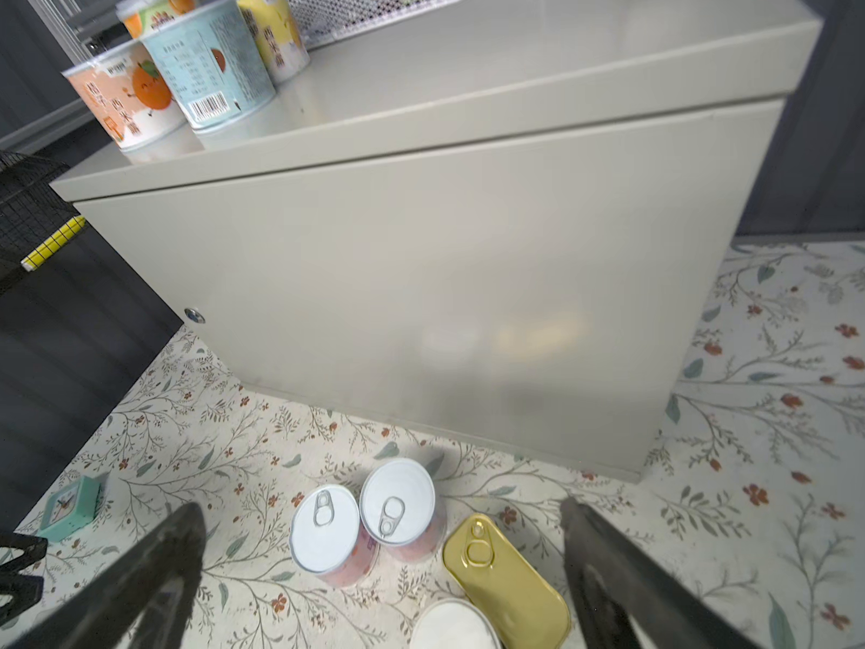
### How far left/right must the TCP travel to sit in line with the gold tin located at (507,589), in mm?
Right by 99 millimetres

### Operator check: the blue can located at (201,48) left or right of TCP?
Left

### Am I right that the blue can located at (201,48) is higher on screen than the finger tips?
Yes

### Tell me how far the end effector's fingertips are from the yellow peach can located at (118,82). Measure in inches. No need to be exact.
Approx. 15 inches

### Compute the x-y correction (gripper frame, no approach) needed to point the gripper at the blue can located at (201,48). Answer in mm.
Left by 122 millimetres / up by 128 millimetres

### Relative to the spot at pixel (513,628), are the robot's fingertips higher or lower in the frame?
Higher

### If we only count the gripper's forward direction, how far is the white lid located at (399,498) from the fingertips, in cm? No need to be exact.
Approx. 18 centimetres

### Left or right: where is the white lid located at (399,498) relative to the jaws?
Right

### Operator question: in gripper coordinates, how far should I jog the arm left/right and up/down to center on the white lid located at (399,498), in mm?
Right by 16 millimetres / down by 216 millimetres

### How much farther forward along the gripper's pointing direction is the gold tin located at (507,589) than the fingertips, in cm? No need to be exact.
Approx. 10 centimetres

